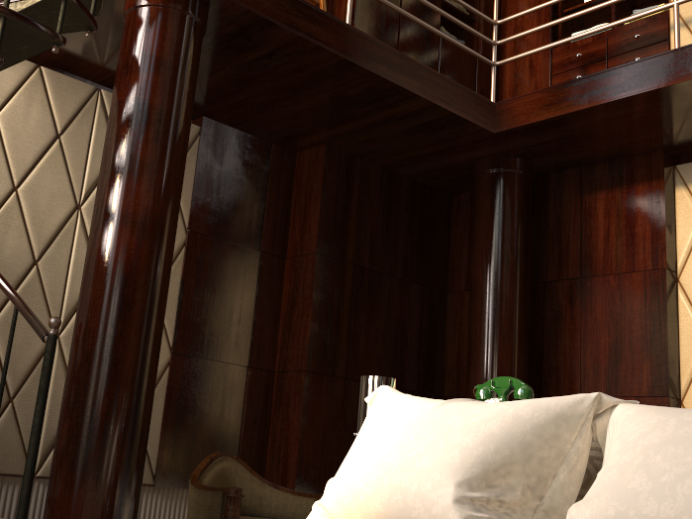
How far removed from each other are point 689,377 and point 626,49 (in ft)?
6.09

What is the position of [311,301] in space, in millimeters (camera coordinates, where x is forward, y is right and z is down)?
(4499, -178, 214)

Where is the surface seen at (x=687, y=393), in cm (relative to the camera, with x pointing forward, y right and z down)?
(420, 158, 62)

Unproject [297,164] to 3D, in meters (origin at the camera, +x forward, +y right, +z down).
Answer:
(4.84, -0.27, -0.52)

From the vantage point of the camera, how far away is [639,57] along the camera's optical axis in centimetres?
483

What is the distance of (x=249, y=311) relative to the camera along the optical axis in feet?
14.8

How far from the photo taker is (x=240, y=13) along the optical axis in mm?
3395

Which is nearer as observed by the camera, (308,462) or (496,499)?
(496,499)

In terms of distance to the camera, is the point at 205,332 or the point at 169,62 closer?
the point at 169,62

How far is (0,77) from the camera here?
3.71 meters

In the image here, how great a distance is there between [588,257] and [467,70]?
1.44 m

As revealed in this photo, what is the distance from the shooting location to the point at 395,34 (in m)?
4.91

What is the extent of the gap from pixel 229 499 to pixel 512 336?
1811mm

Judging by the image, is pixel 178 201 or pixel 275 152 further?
pixel 275 152

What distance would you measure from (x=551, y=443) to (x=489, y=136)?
3.21 meters

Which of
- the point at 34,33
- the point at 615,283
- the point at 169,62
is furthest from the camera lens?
the point at 615,283

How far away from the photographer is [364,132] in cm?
451

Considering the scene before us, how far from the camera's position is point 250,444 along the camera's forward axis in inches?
174

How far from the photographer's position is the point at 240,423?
4.39m

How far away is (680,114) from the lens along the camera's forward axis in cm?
403

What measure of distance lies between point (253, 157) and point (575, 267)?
179 cm

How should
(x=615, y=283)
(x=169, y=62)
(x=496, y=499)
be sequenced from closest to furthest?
(x=496, y=499), (x=169, y=62), (x=615, y=283)

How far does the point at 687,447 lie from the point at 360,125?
3423mm
